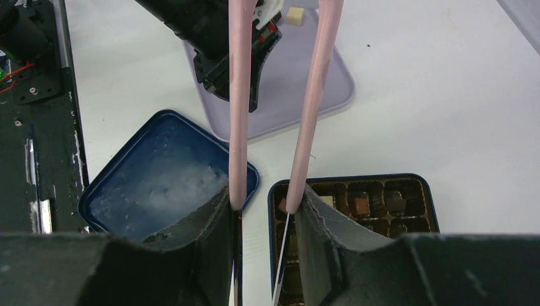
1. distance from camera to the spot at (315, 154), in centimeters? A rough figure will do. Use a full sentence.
The spot at (315, 154) lies at roughly 38 centimetres from the camera.
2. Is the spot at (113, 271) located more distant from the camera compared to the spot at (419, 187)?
No
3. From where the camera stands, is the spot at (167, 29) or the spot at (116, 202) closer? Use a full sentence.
Weighing the spot at (167, 29) against the spot at (116, 202) for camera distance, the nearer is the spot at (116, 202).
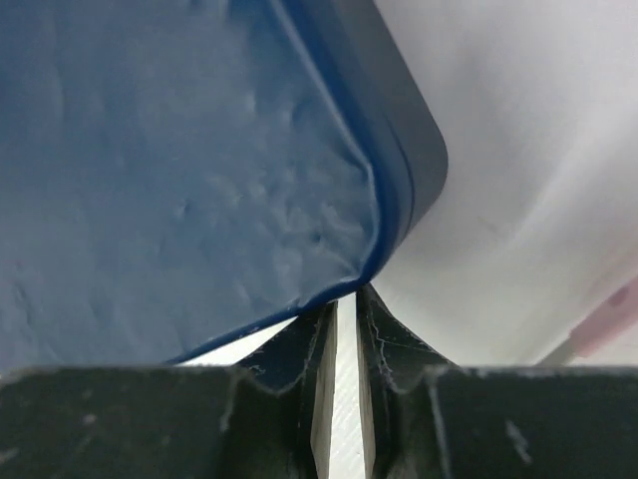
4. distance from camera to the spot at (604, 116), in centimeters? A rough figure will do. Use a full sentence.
The spot at (604, 116) lies at roughly 12 centimetres from the camera.
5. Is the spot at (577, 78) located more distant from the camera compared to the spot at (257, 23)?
Yes
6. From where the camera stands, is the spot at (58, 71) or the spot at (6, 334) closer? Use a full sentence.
Weighing the spot at (58, 71) against the spot at (6, 334) for camera distance, the nearer is the spot at (58, 71).
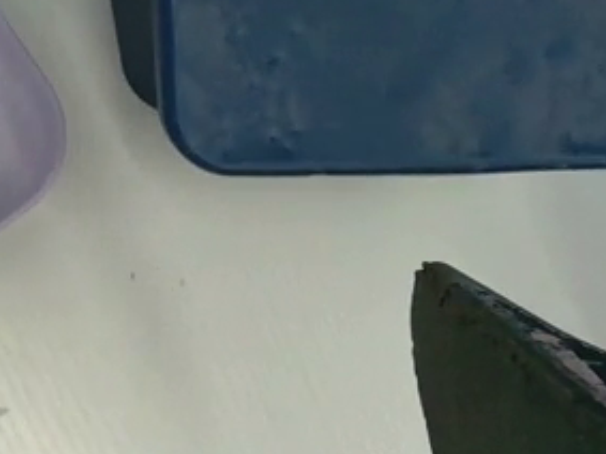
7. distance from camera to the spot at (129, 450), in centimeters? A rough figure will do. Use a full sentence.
The spot at (129, 450) lies at roughly 33 centimetres from the camera.
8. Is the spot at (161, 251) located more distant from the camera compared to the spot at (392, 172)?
Yes
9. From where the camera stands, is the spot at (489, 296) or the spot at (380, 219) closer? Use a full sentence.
Weighing the spot at (489, 296) against the spot at (380, 219) for camera distance, the nearer is the spot at (489, 296).
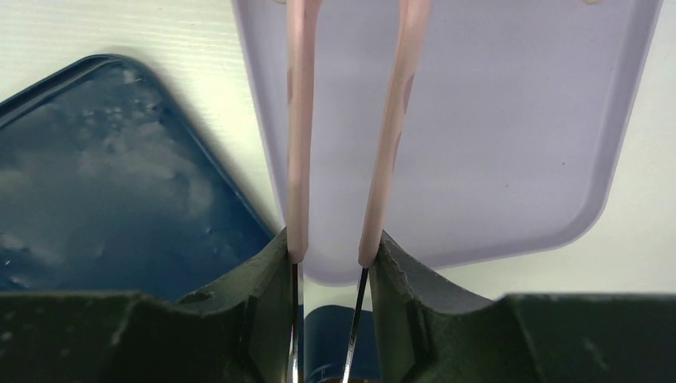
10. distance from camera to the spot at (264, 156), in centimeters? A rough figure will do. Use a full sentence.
The spot at (264, 156) lies at roughly 21 centimetres from the camera.
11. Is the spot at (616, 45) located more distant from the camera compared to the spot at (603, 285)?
No
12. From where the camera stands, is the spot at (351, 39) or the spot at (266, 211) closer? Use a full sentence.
Weighing the spot at (351, 39) against the spot at (266, 211) for camera distance, the nearer is the spot at (351, 39).
